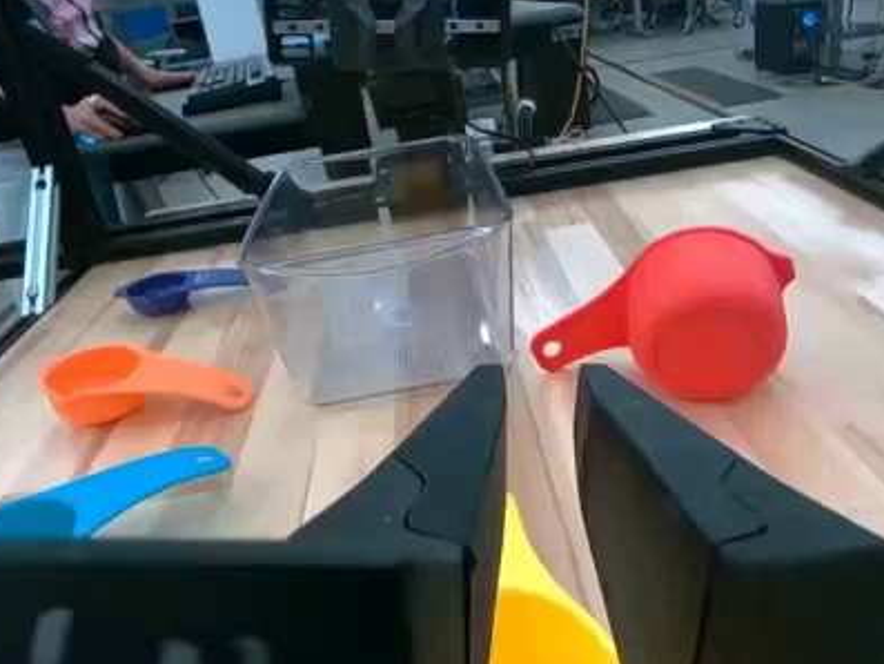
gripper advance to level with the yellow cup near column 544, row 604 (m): 0.081
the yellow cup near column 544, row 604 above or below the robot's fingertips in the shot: below
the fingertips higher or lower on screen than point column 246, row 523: higher
